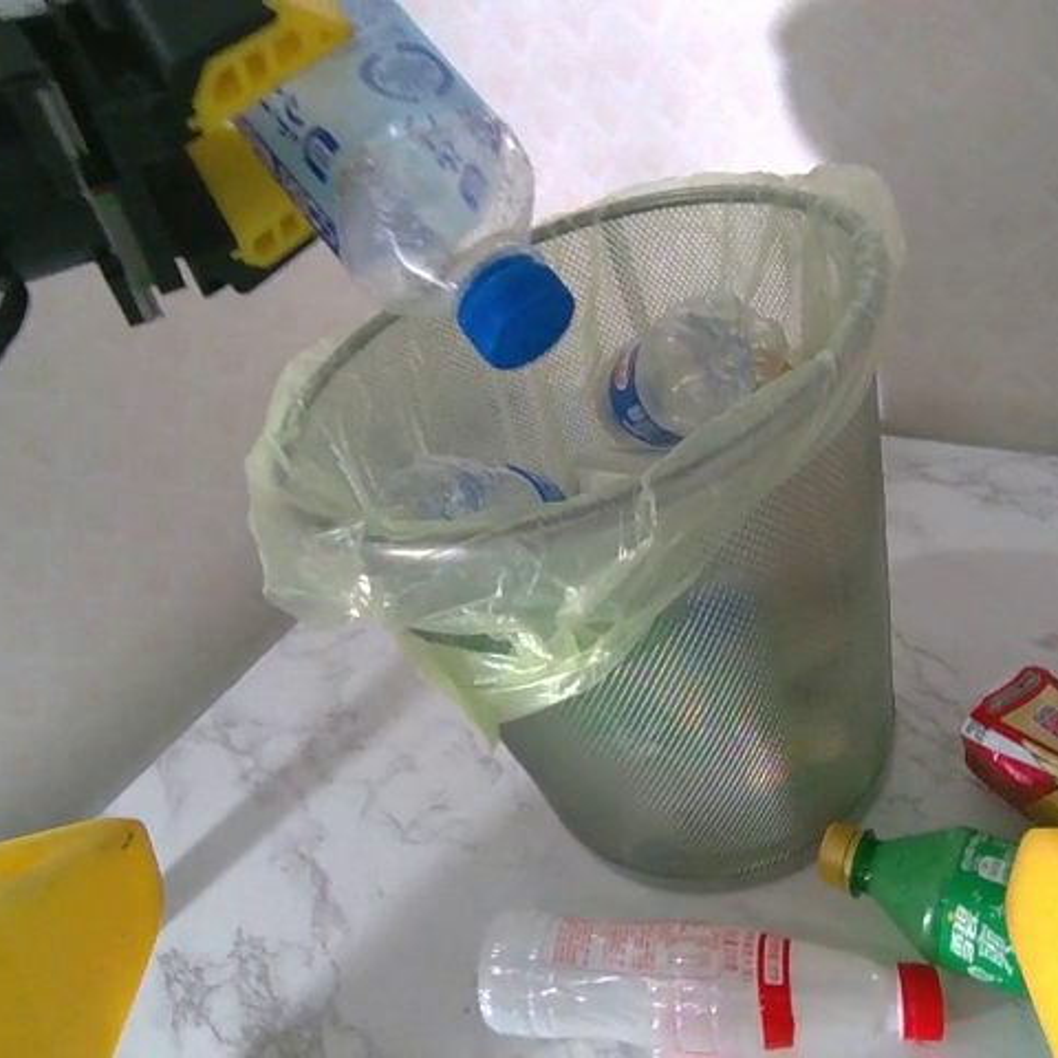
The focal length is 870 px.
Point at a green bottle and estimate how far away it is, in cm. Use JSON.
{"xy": [940, 882], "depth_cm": 36.7}
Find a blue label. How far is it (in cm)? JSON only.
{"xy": [631, 413], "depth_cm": 41.2}
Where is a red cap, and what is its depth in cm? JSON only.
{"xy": [920, 986], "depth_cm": 36.6}
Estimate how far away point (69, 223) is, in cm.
24.7
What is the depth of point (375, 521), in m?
0.278
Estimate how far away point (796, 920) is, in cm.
43.2
